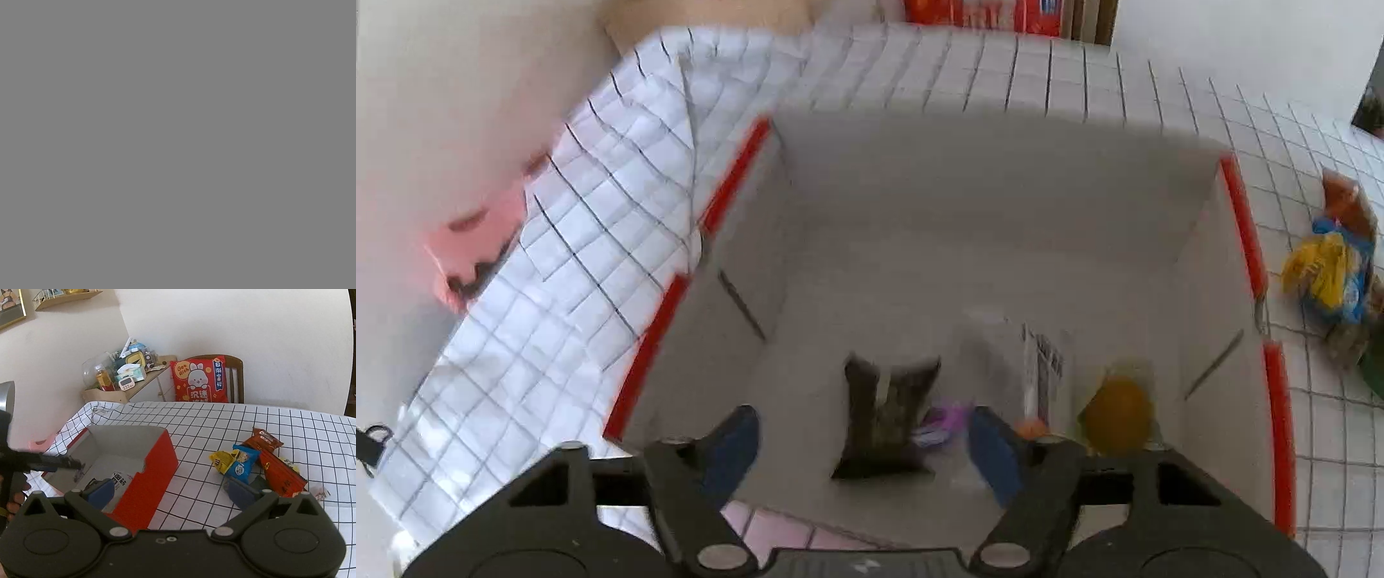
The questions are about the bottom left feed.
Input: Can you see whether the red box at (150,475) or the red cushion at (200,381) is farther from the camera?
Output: The red cushion is more distant.
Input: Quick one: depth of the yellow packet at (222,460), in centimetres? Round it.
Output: Roughly 34 centimetres.
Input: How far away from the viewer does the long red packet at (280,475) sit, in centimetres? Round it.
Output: It's roughly 26 centimetres from the lens.
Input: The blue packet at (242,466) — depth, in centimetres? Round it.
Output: The camera is 33 centimetres from the blue packet at (242,466).
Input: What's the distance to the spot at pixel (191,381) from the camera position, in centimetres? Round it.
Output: Roughly 109 centimetres from the viewpoint.
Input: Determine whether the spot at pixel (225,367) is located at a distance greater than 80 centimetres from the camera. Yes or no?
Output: yes
